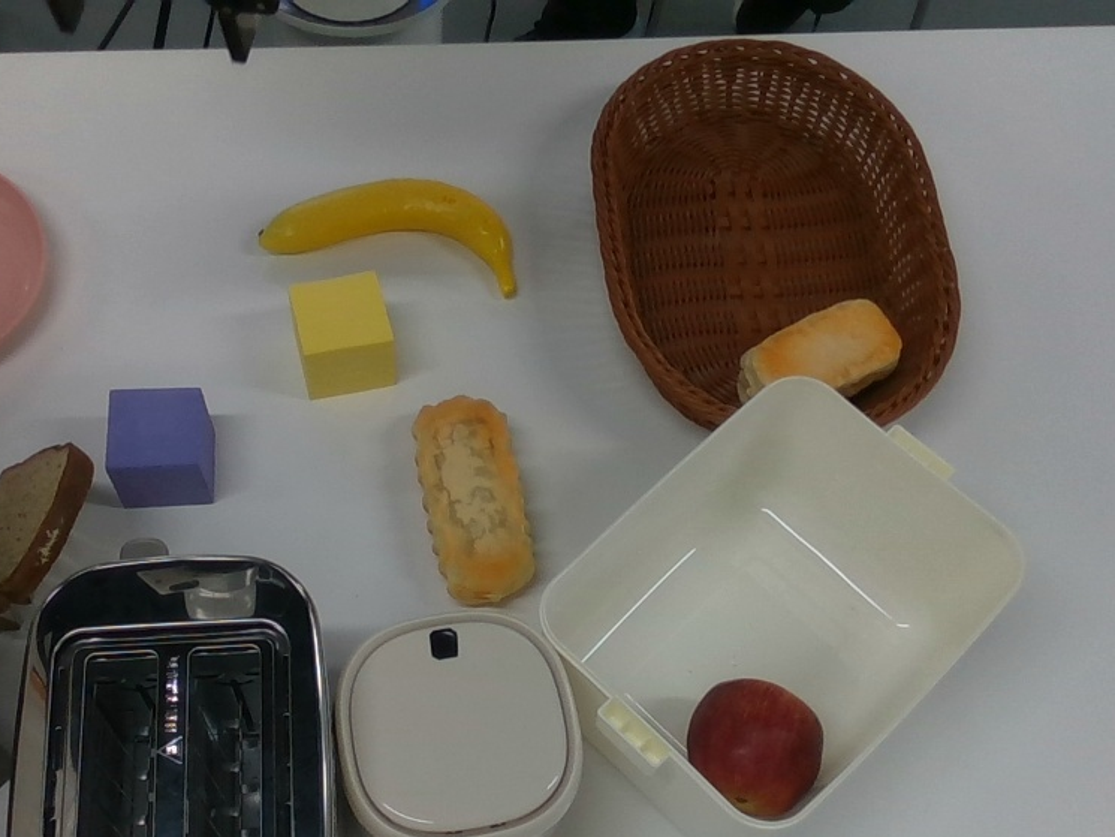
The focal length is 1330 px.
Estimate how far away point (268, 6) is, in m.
0.63
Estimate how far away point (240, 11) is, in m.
0.65
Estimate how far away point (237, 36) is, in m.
0.67
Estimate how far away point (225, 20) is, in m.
0.65
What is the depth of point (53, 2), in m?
0.67
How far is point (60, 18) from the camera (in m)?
0.68
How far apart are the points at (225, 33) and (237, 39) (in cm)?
0.9
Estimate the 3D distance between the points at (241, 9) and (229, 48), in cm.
2.8
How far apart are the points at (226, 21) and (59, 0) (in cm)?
9.2
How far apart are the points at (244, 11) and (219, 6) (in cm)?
1.3
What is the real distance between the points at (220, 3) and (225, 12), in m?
0.006
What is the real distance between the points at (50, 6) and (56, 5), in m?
0.005
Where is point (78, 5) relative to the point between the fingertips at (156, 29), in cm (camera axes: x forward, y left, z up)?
0.2, 4.1, 1.3
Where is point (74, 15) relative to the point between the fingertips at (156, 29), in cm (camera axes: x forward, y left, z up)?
-0.1, 4.2, 0.7
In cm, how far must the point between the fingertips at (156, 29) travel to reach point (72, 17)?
4.4
